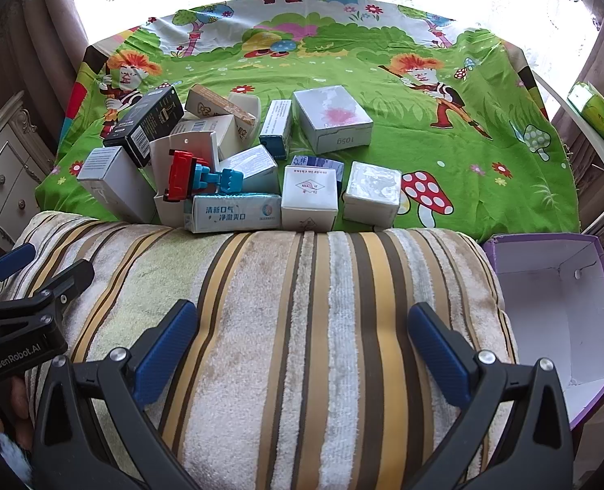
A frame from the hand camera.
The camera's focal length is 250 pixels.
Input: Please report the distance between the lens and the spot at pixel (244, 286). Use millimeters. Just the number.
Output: 116
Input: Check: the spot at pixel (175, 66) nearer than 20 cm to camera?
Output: no
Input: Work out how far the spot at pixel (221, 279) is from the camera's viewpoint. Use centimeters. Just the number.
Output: 12.0
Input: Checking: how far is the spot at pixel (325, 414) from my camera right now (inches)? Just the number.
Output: 2.9
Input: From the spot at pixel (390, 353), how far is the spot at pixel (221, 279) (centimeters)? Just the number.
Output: 8.6
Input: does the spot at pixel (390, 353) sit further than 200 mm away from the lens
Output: no
